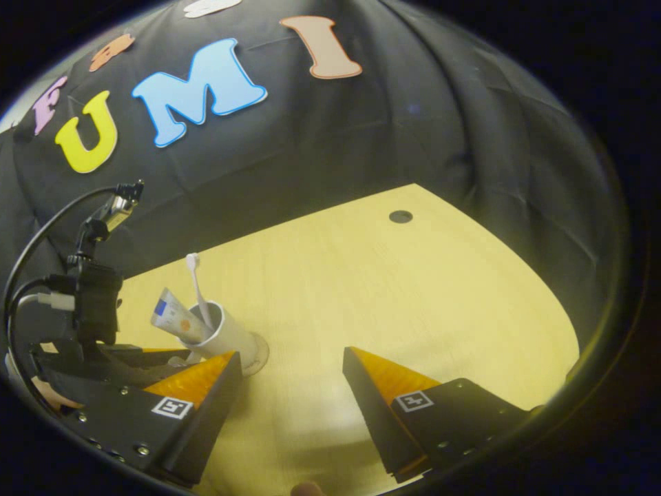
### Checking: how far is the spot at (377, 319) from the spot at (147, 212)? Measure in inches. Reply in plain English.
Roughly 28.3 inches in a straight line.

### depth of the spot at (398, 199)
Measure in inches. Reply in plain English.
It's 22.1 inches away.

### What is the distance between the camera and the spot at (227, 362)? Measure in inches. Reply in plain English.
Estimated at 4.7 inches.

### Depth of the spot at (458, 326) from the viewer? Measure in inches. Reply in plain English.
It's 10.0 inches away.

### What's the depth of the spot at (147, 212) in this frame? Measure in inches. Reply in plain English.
Somewhere near 20.2 inches.

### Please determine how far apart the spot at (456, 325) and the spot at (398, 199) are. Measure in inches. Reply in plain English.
I'd say 15.9 inches.

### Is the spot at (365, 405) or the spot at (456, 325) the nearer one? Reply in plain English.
That's the spot at (365, 405).

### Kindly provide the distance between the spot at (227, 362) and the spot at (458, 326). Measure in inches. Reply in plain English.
Roughly 11.2 inches in a straight line.

